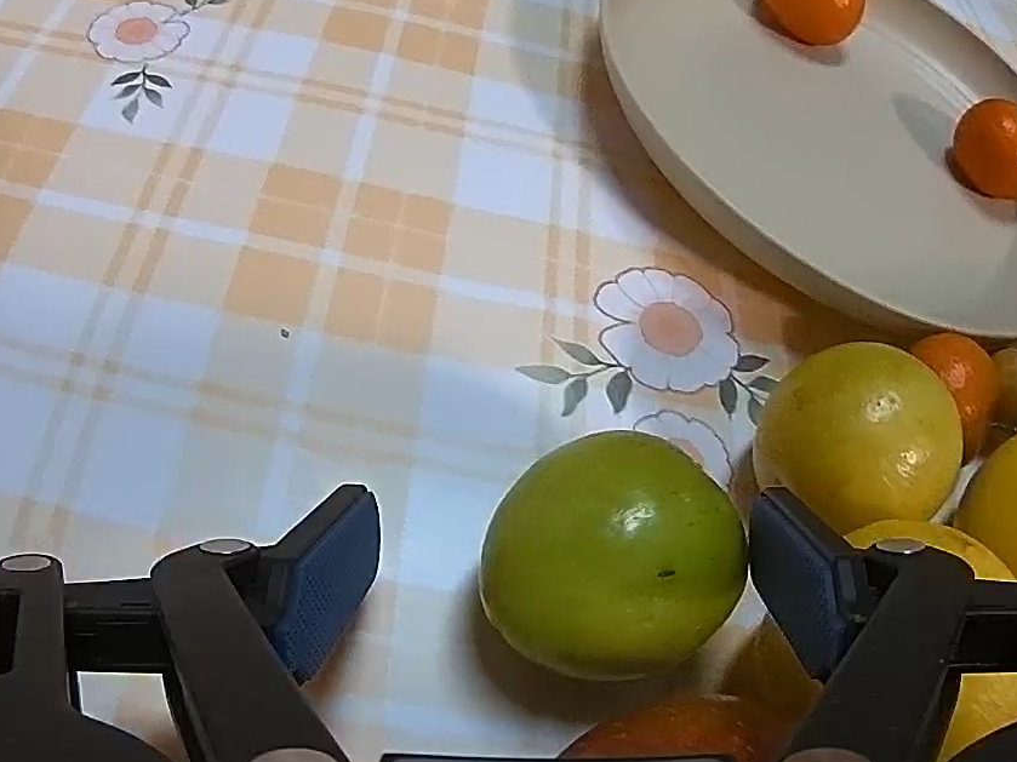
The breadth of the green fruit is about 0.04 m.
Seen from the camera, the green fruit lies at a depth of 0.14 m.
